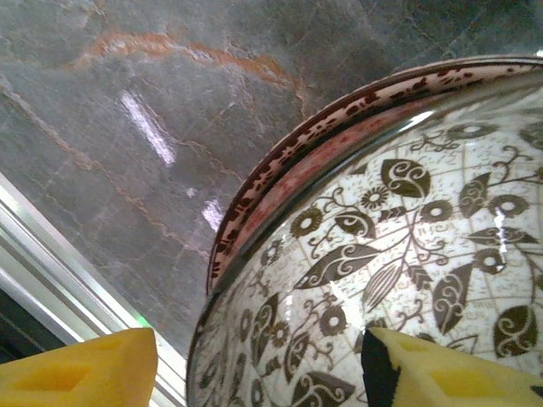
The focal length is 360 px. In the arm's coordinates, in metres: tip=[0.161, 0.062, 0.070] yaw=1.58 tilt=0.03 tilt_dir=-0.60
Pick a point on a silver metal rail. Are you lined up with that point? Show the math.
Silver metal rail: pixel (29, 244)
Spot straight below the gripper: (257, 230)
Offset right in the picture ≈ -0.105 m
Offset up in the picture ≈ -0.008 m
Picture right, in the arm's axes = (cos(yaw), sin(yaw)) = (cos(1.58), sin(1.58)) = (-0.009, 1.000)
Picture up, in the arm's axes = (-sin(yaw), cos(yaw)) = (-1.000, -0.009)
Move = offset right × picture right + offset up × picture up = -0.105 × (-0.009, 1.000) + (-0.008) × (-1.000, -0.009) = (0.009, -0.105) m
Goal = tip + move = (0.161, 0.062) + (0.009, -0.105) = (0.170, -0.043) m
Distance to move = √(0.009² + (-0.105)²) = 0.105 m
Lined up (within 0.02 m)? 0.105 ≥ 0.02, so no
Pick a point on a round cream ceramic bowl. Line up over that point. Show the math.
Round cream ceramic bowl: pixel (391, 269)
Spot straight below the gripper: (257, 230)
Offset right in the picture ≈ 0.041 m
Offset up in the picture ≈ 0.010 m, after correcting for the viewing angle (in raw pixels, the point is below the landing spot)
Picture right, in the arm's axes = (cos(yaw), sin(yaw)) = (cos(1.58), sin(1.58)) = (-0.009, 1.000)
Picture up, in the arm's axes = (-sin(yaw), cos(yaw)) = (-1.000, -0.009)
Move = offset right × picture right + offset up × picture up = 0.041 × (-0.009, 1.000) + 0.010 × (-1.000, -0.009) = (-0.010, 0.041) m
Goal = tip + move = (0.161, 0.062) + (-0.010, 0.041) = (0.151, 0.103) m
Distance to move = √((-0.010)² + 0.041²) = 0.042 m
Already lined up (within 0.02 m)? 0.042 ≥ 0.02, so no
